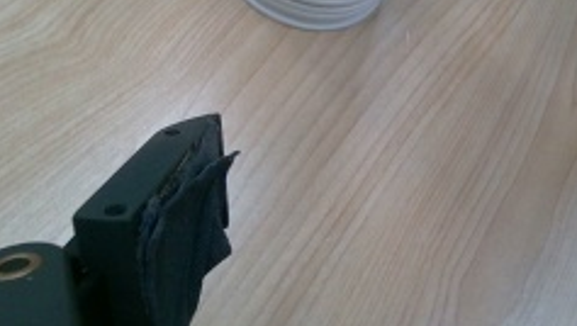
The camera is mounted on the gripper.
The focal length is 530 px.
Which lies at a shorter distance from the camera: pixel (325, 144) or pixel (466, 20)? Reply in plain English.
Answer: The closer one is pixel (325, 144).
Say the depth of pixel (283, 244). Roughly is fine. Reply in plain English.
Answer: 181 millimetres or so.
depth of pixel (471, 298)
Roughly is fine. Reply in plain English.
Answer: Somewhere near 182 millimetres.
